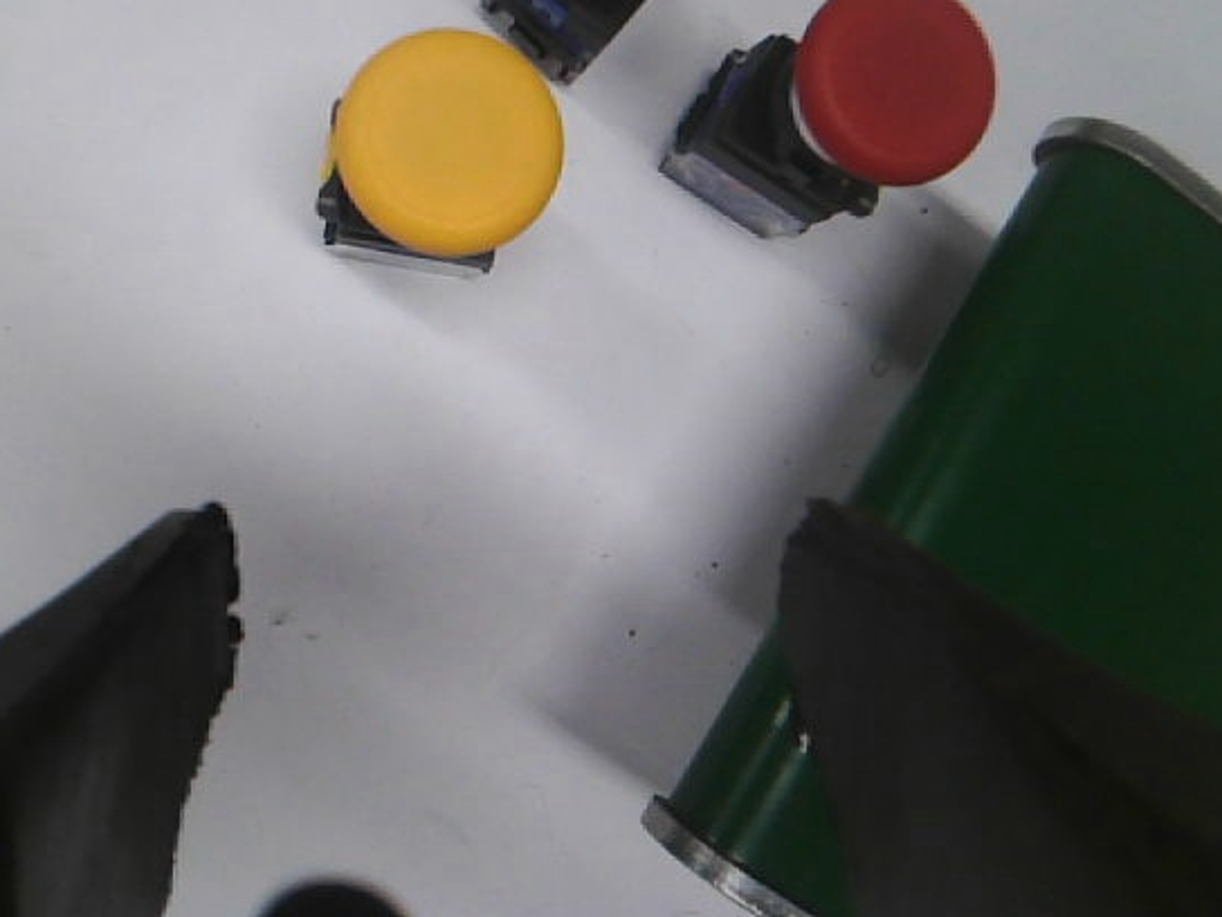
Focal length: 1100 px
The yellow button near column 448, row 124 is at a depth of 185 mm.
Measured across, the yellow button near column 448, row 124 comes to 39 mm.
